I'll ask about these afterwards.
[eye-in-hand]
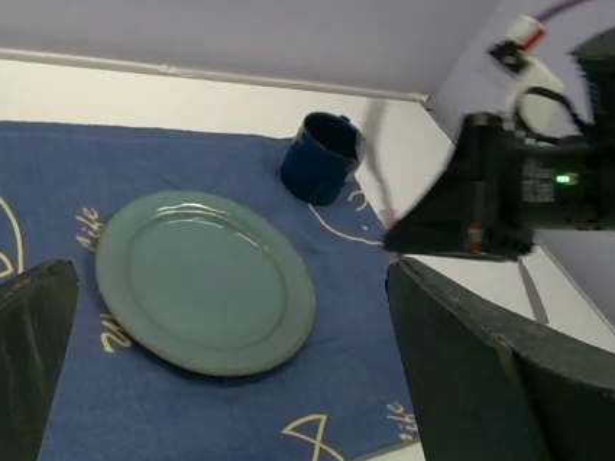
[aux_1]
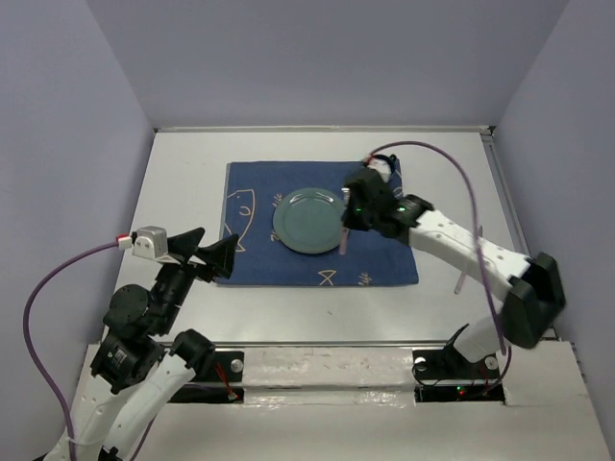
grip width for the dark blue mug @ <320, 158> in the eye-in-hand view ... 8.2 centimeters
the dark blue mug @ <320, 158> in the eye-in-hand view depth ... 66.6 centimeters
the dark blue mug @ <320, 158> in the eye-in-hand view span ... 12.1 centimeters
